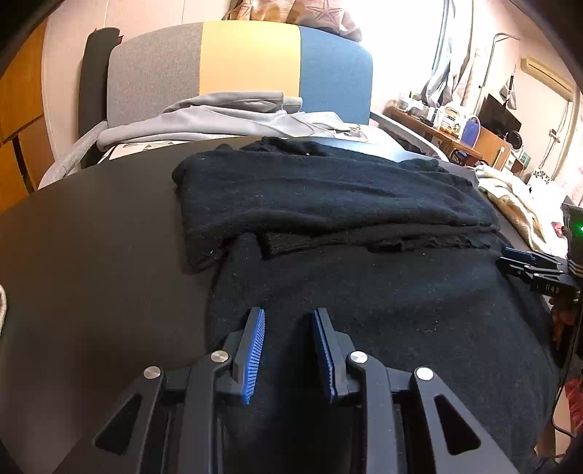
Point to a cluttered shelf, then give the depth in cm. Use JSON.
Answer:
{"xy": [437, 120], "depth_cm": 93.3}

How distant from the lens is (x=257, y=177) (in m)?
0.18

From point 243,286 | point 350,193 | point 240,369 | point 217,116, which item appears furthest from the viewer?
point 217,116

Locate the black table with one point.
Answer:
[91, 255]

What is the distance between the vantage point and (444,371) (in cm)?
10.2

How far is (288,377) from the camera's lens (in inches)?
3.96

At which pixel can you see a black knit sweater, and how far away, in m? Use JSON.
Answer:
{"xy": [364, 291], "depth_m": 0.136}

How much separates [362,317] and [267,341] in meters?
0.06

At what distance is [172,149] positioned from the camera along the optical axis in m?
0.28

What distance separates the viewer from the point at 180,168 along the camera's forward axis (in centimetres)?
18.4

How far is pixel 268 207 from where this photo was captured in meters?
0.15

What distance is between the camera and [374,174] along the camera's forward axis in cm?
21.2

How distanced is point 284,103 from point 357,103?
381 millimetres

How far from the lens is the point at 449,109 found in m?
0.95

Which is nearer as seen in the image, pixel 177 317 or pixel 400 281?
pixel 177 317

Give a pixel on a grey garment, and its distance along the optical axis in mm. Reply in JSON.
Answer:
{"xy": [218, 116], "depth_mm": 550}

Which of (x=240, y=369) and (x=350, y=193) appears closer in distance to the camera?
(x=240, y=369)

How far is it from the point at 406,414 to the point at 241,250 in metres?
0.12

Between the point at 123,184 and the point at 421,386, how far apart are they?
1.045 feet

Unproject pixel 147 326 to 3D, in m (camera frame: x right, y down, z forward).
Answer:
(-0.084, 0.044, 0.111)

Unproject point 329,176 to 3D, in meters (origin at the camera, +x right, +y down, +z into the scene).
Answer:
(0.039, -0.071, 0.195)
